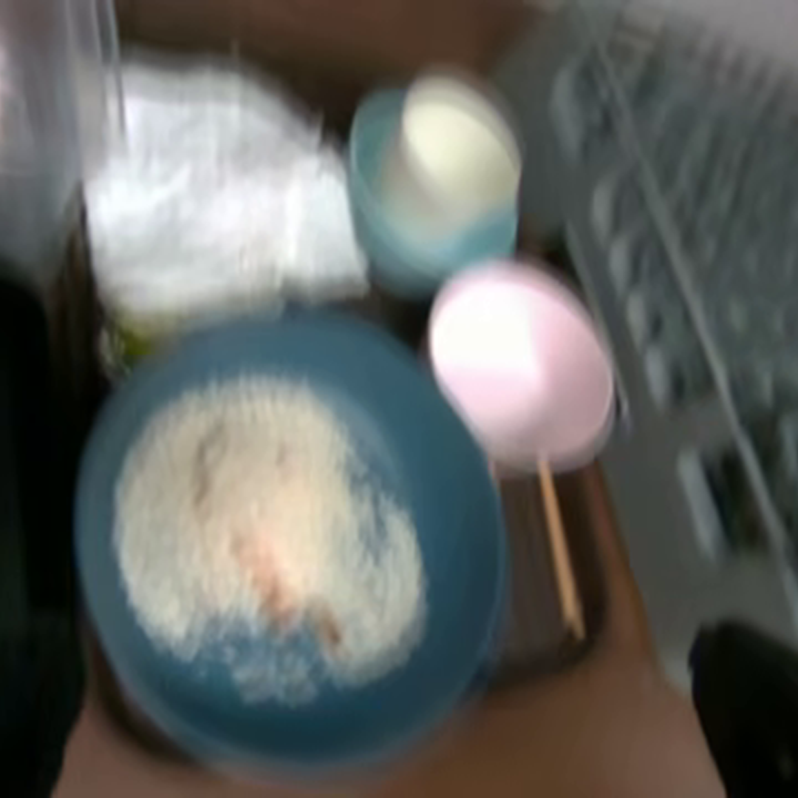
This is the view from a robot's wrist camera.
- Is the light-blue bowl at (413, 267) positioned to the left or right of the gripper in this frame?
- Right, that's it.
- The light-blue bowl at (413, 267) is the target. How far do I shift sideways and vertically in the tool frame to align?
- The gripper should go 1.5 cm right and 4.2 cm down.
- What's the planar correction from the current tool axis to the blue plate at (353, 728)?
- To center the blue plate at (353, 728) on the tool axis, the gripper moves 1.5 cm left and 19.8 cm down.
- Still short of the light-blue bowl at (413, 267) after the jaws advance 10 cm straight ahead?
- yes
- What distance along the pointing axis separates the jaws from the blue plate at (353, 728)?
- About 15.1 cm, forward only.
